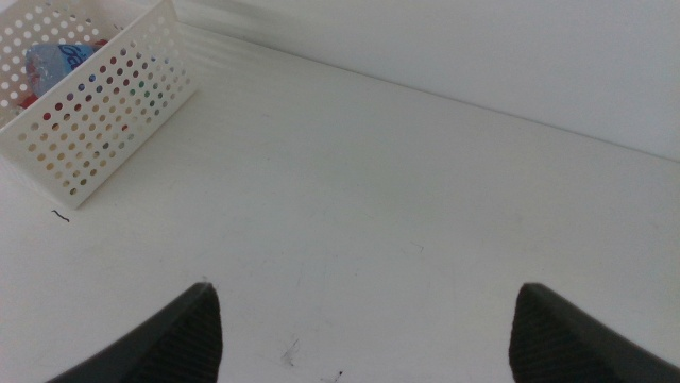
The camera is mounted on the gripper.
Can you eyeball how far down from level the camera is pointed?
Approximately 55 deg

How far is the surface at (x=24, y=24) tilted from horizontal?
Approximately 89 deg

